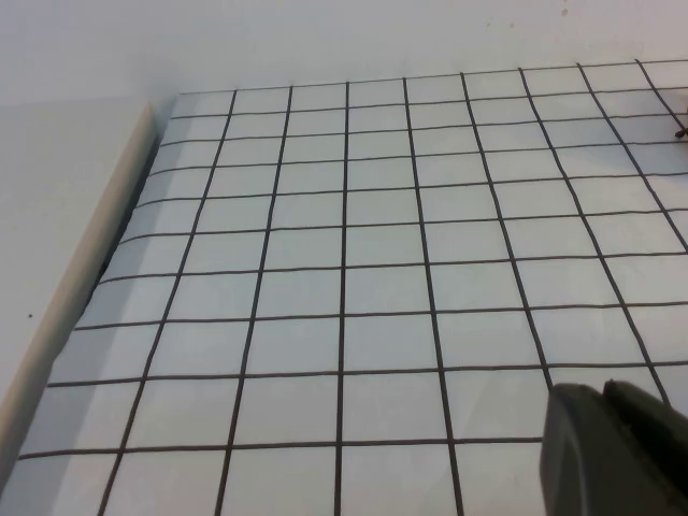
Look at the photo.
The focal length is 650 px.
### Please identify which of the point at (655, 273) and the point at (245, 127) is nearest the camera.
Options: the point at (655, 273) | the point at (245, 127)
the point at (655, 273)

### Please identify which of the point at (625, 361) and the point at (559, 199) is nearest the camera.
Options: the point at (625, 361) | the point at (559, 199)
the point at (625, 361)

### Please identify which of the point at (374, 295) and the point at (672, 156) is nearest the camera.
Options: the point at (374, 295) | the point at (672, 156)
the point at (374, 295)

### Depth of the point at (254, 41) from the viewer?
Options: 557 mm | 1208 mm | 257 mm
557 mm

### From the point at (374, 295), how far is the point at (245, 127)?
Options: 138 mm | 226 mm
226 mm

